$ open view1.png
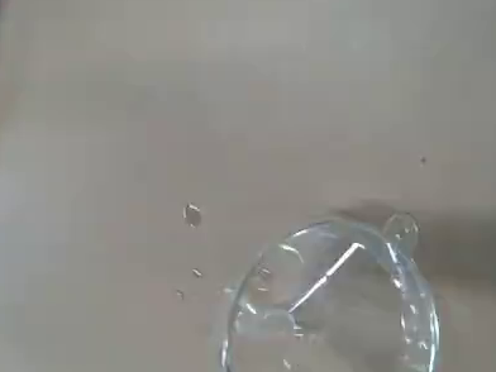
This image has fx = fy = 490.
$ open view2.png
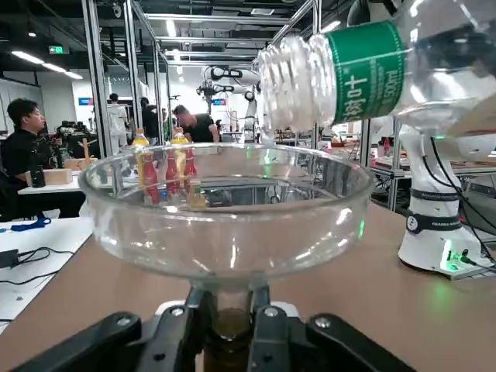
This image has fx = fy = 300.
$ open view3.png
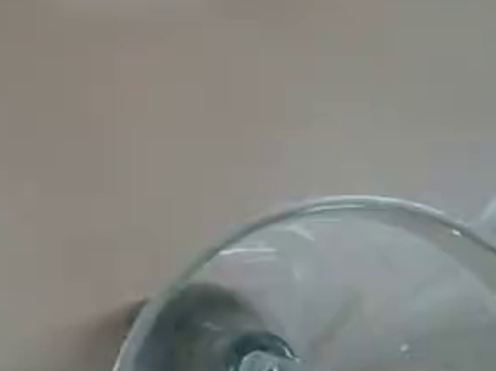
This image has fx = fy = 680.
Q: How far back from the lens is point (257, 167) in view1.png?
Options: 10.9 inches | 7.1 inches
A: 10.9 inches
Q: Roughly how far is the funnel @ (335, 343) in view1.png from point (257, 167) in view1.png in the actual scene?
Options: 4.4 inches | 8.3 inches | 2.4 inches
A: 4.4 inches
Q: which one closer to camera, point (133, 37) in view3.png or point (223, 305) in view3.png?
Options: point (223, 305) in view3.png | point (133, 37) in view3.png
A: point (223, 305) in view3.png
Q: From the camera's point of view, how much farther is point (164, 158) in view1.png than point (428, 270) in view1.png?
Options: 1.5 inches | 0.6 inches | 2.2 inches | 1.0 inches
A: 2.2 inches
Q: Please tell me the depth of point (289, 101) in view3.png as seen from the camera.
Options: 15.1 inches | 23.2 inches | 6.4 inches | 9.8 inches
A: 23.2 inches
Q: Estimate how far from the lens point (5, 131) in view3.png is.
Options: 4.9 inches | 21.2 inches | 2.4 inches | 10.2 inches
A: 21.2 inches
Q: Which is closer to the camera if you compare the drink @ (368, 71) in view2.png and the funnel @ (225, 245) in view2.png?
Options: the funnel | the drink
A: the funnel
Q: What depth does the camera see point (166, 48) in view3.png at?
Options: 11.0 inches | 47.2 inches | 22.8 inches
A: 22.8 inches
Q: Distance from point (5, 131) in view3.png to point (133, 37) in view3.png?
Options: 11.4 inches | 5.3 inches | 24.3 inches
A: 5.3 inches
